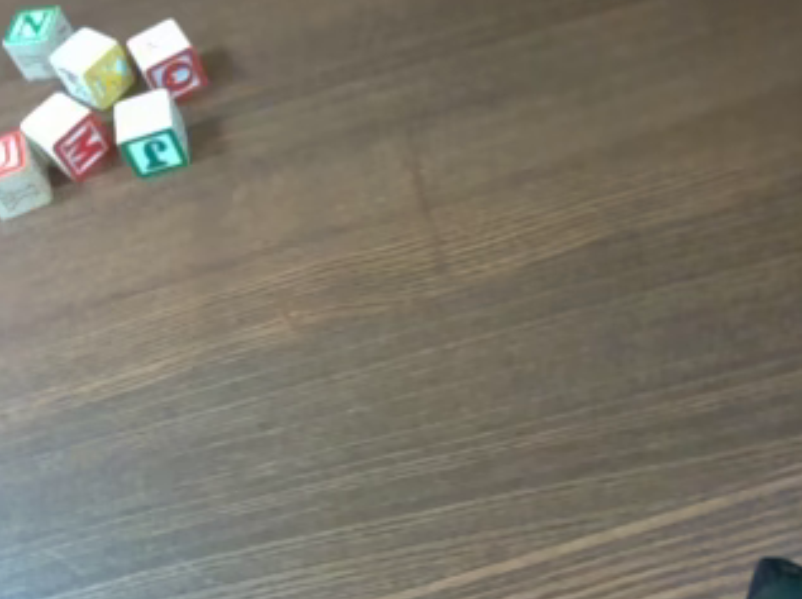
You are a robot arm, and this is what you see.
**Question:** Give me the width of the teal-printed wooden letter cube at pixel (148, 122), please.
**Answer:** Close to 3.4 cm.

